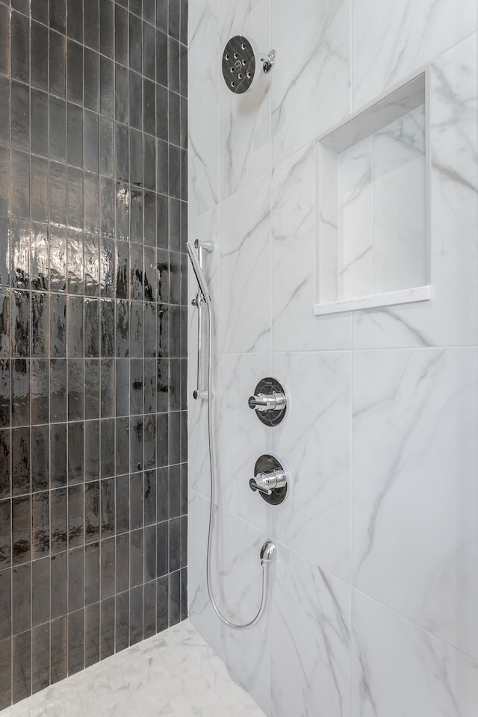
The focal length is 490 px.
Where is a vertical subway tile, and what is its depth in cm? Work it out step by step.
Position in the image: (22, 598)
Edges: (20, 632), (22, 565)
Span in the image = √((22 − 20)² + (632 − 565)²) = 67 px
Physical span ≈ 22.0 cm
Distance from the camera = focal length × physical span / span in the image = 490 × 22.0 / 67 = 160.9 cm
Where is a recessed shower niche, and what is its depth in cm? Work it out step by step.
Position in the image: (374, 205)
Edges: (361, 308), (394, 90)
Span in the image = √((394 − 361)² + (308 − 90)²) = 220 px
Physical span ≈ 58.2 cm
Distance from the camera = focal length × physical span / span in the image = 490 × 58.2 / 220 = 129.6 cm
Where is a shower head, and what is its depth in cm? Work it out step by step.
Position in the image: (198, 272)
Edges: (187, 241), (209, 303)
Span in the image = √((209 − 187)² + (303 − 241)²) = 66 px
Physical span ≈ 23.3 cm
Distance from the camera = focal length × physical span / span in the image = 490 × 23.3 / 66 = 173.0 cm
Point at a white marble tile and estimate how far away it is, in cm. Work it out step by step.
Position in the image: (314, 457)
Edges: (312, 354), (319, 565)
Span in the image = √((319 − 312)² + (565 − 354)²) = 211 px
Physical span ≈ 59.8 cm
Distance from the camera = focal length × physical span / span in the image = 490 × 59.8 / 211 = 138.9 cm
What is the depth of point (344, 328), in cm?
128.9
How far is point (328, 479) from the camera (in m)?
1.342
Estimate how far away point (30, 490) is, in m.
1.619
